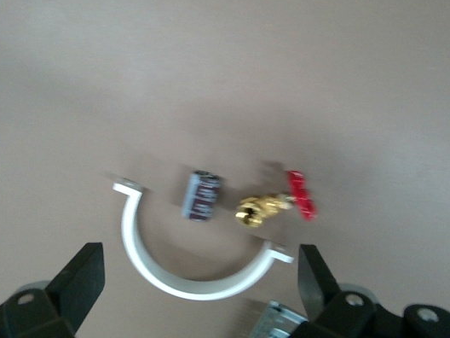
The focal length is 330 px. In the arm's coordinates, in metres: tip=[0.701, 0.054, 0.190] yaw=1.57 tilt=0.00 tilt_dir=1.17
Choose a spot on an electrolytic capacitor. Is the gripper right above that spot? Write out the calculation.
Electrolytic capacitor: at (200, 195)
Going straight down, the gripper lands at: (211, 182)
Offset right in the picture: about -0.011 m
Offset up in the picture: about -0.012 m
Picture right, in the arm's axes = (cos(yaw), sin(yaw)) = (cos(1.57), sin(1.57)) = (0.001, 1.000)
Picture up, in the arm's axes = (-sin(yaw), cos(yaw)) = (-1.000, 0.001)
Move = offset right * picture right + offset up * picture up = -0.011 * (0.001, 1.000) + (-0.012) * (-1.000, 0.001) = (0.012, -0.011) m
Goal = tip + move = (0.701, 0.054) + (0.012, -0.011) = (0.713, 0.043) m
Length of the move = sqrt(0.012^2 + (-0.011)^2) = 0.016 m
Lined up (within 0.02 m)? 0.016 < 0.02, so yes
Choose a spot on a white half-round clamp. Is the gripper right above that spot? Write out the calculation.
White half-round clamp: at (202, 288)
Going straight down, the gripper lands at: (211, 182)
Offset right in the picture: about -0.013 m
Offset up in the picture: about -0.122 m
Picture right, in the arm's axes = (cos(yaw), sin(yaw)) = (cos(1.57), sin(1.57)) = (0.001, 1.000)
Picture up, in the arm's axes = (-sin(yaw), cos(yaw)) = (-1.000, 0.001)
Move = offset right * picture right + offset up * picture up = -0.013 * (0.001, 1.000) + (-0.122) * (-1.000, 0.001) = (0.122, -0.013) m
Goal = tip + move = (0.701, 0.054) + (0.122, -0.013) = (0.823, 0.041) m
Length of the move = sqrt(0.122^2 + (-0.013)^2) = 0.123 m
Lined up (within 0.02 m)? 0.123 >= 0.02, so no
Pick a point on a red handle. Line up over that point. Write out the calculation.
Red handle: at (302, 195)
Going straight down, the gripper lands at: (211, 182)
Offset right in the picture: about 0.088 m
Offset up in the picture: about -0.011 m
Picture right, in the arm's axes = (cos(yaw), sin(yaw)) = (cos(1.57), sin(1.57)) = (0.001, 1.000)
Picture up, in the arm's axes = (-sin(yaw), cos(yaw)) = (-1.000, 0.001)
Move = offset right * picture right + offset up * picture up = 0.088 * (0.001, 1.000) + (-0.011) * (-1.000, 0.001) = (0.011, 0.088) m
Goal = tip + move = (0.701, 0.054) + (0.011, 0.088) = (0.712, 0.142) m
Length of the move = sqrt(0.011^2 + 0.088^2) = 0.089 m
Already lined up (within 0.02 m)? 0.089 >= 0.02, so no
